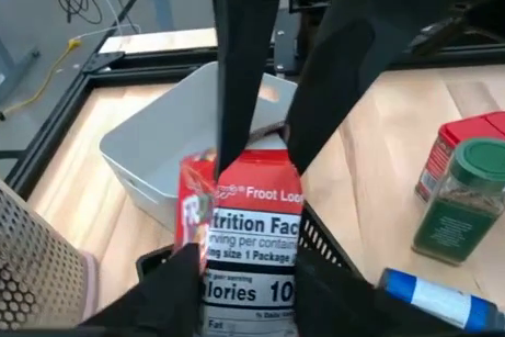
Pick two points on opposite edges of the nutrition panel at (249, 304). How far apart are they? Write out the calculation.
True size ≈ 2.4 cm
Edges: (202, 300), (292, 309)
Size in the image = sqrt((292 - 202)^2 + (309 - 300)^2) = 90 px
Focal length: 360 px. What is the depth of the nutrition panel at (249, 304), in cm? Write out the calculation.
Distance = focal length * true size / size in the image = 360 * 2.4 / 90 = 9.6 cm
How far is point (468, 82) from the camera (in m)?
0.464
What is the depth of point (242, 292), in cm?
9.1
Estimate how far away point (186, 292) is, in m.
0.081
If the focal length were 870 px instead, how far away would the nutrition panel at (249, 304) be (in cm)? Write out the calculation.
Distance = focal length * true size / size in the image = 870 * 2.4 / 90 = 23.2 cm
